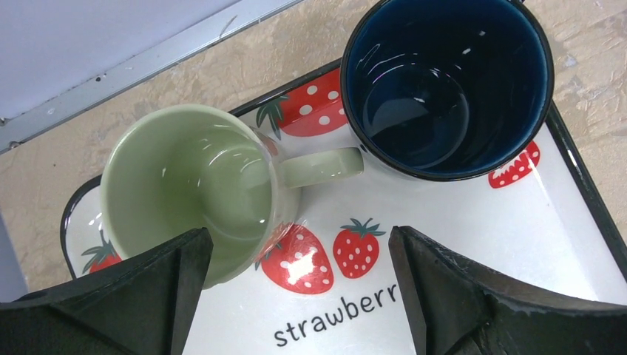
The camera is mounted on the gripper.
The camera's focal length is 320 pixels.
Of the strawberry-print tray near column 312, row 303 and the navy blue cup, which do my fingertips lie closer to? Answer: Of the strawberry-print tray and the navy blue cup, the one with less distance to the fingertips is the strawberry-print tray.
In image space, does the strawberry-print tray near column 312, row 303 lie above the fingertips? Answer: No.
